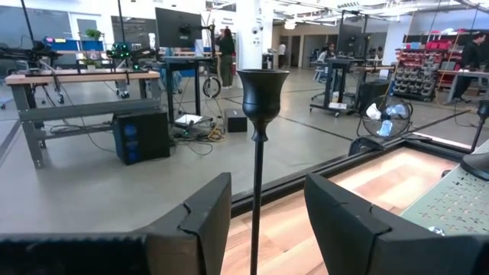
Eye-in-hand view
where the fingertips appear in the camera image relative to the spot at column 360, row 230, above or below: above
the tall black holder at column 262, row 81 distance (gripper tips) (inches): 2
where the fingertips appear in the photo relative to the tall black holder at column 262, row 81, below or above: below
